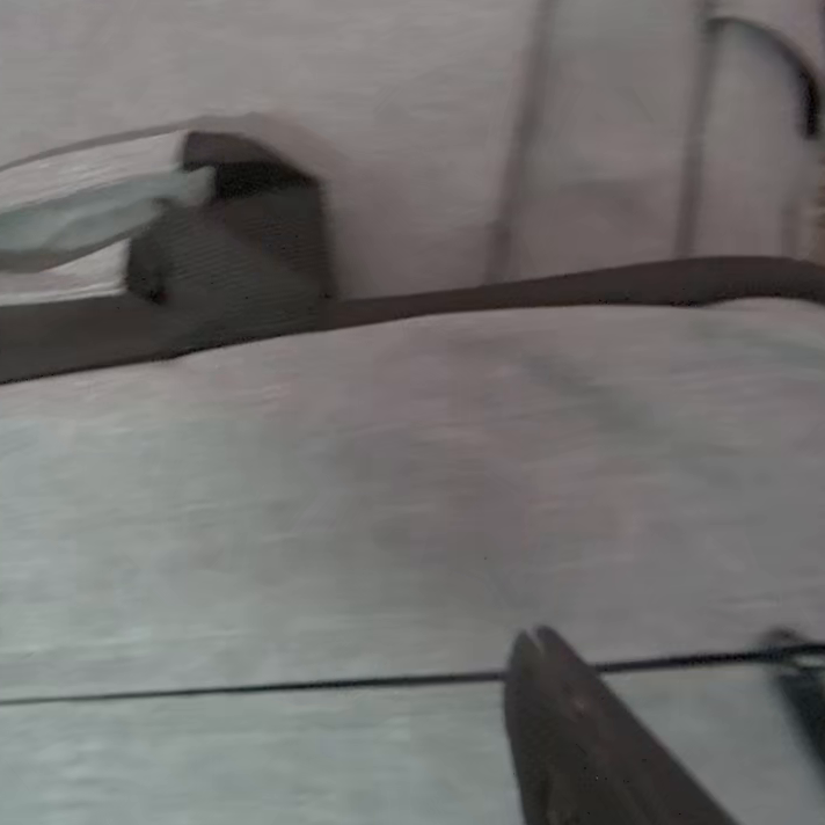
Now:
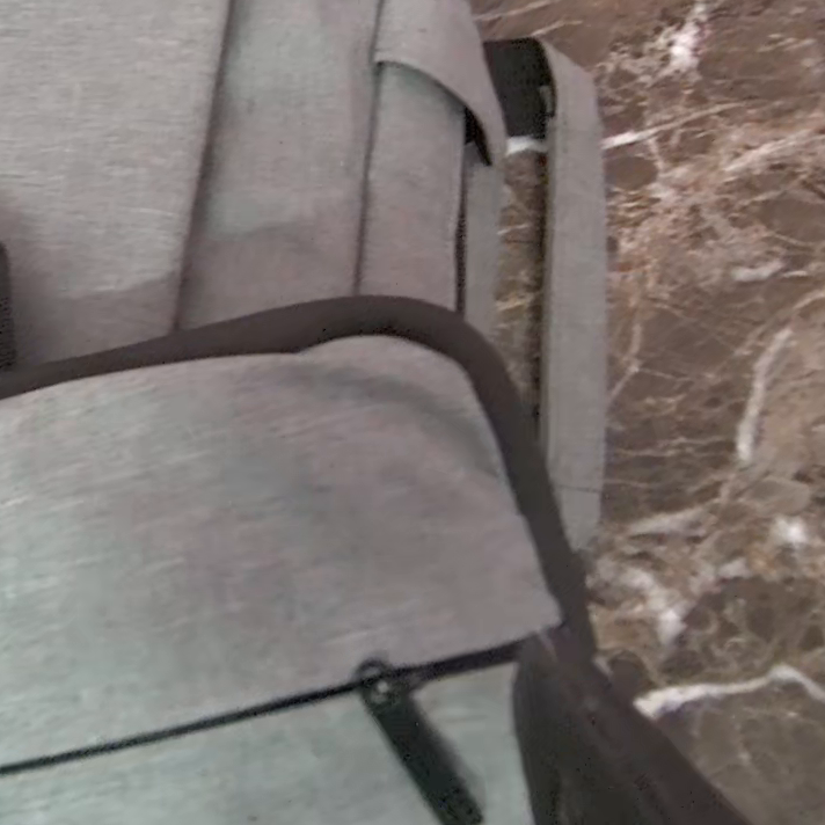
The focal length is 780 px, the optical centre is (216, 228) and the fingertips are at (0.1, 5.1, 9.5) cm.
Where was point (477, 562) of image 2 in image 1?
out of view
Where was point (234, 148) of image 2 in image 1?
[553, 99]
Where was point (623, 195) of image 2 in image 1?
out of view
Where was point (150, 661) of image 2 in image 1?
[530, 599]
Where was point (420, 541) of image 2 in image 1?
out of view
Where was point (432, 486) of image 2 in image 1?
out of view
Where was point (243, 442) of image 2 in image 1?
[635, 393]
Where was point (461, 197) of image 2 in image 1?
[797, 169]
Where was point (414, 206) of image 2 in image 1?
[750, 173]
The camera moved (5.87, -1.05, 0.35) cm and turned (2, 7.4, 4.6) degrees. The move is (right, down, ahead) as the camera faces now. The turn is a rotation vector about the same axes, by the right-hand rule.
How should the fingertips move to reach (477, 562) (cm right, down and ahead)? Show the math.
In image 1: out of view, so can't triangulate
Depth ≈ 14.8 cm
Right of the camera ≈ 5.0 cm
Down from the camera ≈ 5.9 cm
Offset = (right, down, depth) - fingertips = (5.0, 5.9, 14.8) - (0.1, 5.1, 9.5) = (4.9, 0.8, 5.3) cm
Between the fingers? no
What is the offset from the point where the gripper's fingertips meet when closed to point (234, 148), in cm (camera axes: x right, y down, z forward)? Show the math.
In image 1: (553, 99)
Lens distortion: small
Corrected for the turn = (553, 99) rotated by (-2, -7.4, -4.6) degrees = (428, 111)
Shift in x = 428 - 234 = 194 px
Pixels from centre = 428 - 216 = 212 px
Depth = (focal length · move right - pixels from centre · move ahead) / shift = (780 · 5.87 - 212 · 0.35) / 194 = (4578.6 - 74.2) / 194 = 4504.4 / 194 = 23.2 cm
Right of the camera ≈ 0.5 cm
Down from the camera ≈ -2.2 cm
Offset = (right, down, depth) - fingertips = (0.5, -2.2, 23.2) - (0.1, 5.1, 9.5) = (0.4, -7.3, 13.7) cm
Between the fingers? no
